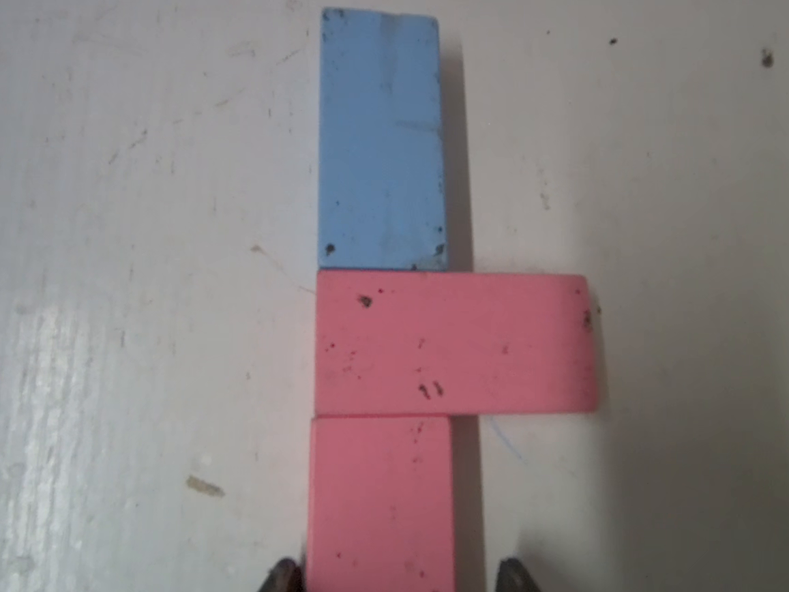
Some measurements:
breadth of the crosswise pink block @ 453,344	27 mm
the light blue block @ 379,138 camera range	101 mm
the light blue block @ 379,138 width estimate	27 mm
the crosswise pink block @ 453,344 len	59 mm
